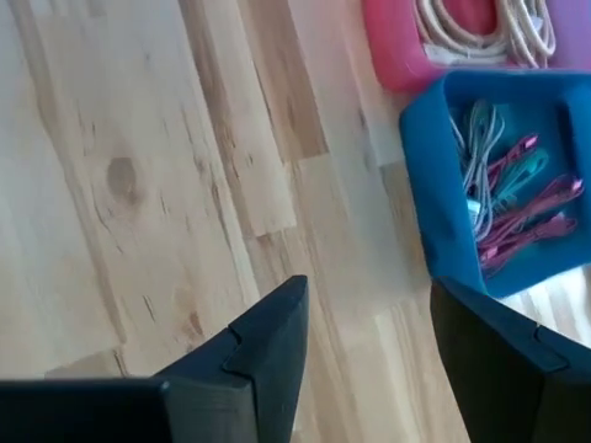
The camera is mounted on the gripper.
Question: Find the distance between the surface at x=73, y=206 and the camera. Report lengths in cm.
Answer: 25.9

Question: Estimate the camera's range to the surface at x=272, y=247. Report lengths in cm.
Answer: 30.5

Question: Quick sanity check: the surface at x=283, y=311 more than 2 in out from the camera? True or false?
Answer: true

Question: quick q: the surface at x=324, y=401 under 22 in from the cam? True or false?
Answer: true

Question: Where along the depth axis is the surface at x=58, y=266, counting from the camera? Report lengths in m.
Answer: 0.253

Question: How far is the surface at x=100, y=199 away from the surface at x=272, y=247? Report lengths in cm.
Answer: 11.8

